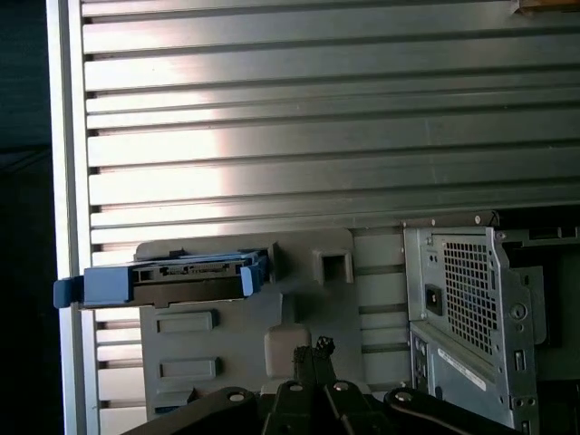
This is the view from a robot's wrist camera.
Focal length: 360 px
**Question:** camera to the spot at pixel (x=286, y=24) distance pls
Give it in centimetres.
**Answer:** ~37.1cm

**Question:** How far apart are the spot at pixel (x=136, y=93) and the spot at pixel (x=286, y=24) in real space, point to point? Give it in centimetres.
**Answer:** ~17.3cm

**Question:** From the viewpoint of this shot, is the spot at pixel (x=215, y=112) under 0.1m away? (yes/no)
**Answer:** no

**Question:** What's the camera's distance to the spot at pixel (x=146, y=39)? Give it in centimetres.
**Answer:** ~37.1cm

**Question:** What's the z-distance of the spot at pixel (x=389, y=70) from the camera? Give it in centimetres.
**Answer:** ~37.0cm

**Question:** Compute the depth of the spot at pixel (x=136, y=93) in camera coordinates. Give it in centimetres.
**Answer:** ~37.0cm

